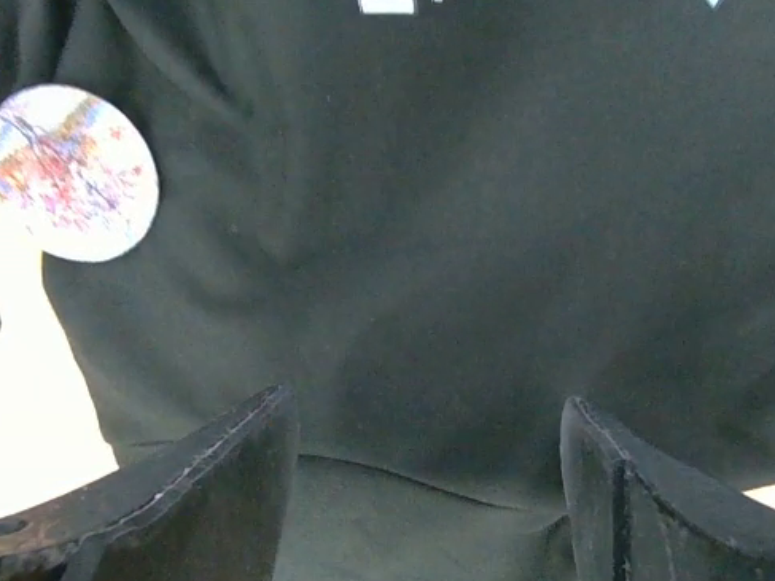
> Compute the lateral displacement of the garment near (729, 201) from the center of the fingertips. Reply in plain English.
7.0 cm to the right to line up with the garment near (729, 201).
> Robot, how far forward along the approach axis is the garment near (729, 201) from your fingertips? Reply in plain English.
4.0 cm along the approach axis.
